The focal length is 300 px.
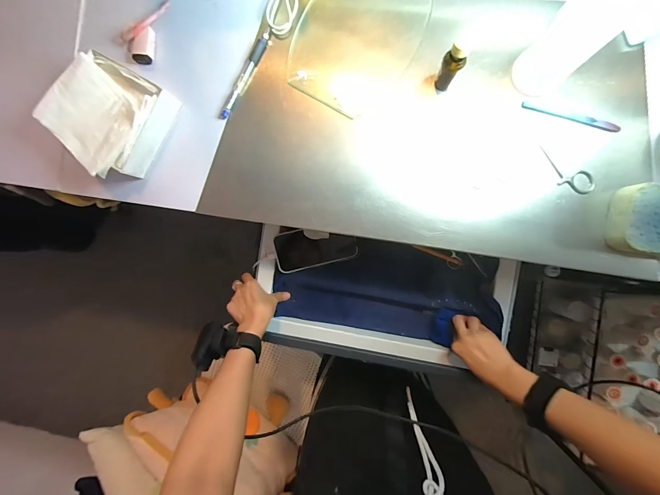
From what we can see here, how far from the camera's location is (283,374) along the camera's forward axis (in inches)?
32.79

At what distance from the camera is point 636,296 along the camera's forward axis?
31.38 inches

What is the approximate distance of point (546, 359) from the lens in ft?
3.326

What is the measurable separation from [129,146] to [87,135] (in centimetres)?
6.0

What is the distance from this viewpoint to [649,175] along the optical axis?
0.362 meters

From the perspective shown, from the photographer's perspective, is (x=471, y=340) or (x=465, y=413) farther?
(x=465, y=413)

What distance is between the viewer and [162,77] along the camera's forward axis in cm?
42.4

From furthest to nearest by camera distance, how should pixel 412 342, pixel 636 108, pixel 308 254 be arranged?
pixel 308 254
pixel 412 342
pixel 636 108

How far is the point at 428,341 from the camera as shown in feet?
1.802

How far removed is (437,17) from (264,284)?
0.487 m

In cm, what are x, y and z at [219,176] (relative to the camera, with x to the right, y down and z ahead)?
(-15.7, -10.1, 42.2)

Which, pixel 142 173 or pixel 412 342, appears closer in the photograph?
pixel 142 173

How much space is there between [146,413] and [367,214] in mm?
750

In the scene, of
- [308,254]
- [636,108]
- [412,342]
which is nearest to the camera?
[636,108]

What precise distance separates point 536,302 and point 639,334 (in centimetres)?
28.9

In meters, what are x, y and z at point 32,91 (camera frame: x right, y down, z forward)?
(-0.472, -0.247, 0.469)

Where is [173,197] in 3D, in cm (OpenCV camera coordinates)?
(-24.5, -7.9, 46.3)

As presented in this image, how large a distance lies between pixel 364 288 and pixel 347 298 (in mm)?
40

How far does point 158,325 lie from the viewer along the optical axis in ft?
6.695

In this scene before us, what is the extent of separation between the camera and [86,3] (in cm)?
43.5

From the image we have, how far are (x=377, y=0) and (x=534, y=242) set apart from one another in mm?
378

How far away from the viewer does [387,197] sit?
391 mm

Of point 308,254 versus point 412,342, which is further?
point 308,254
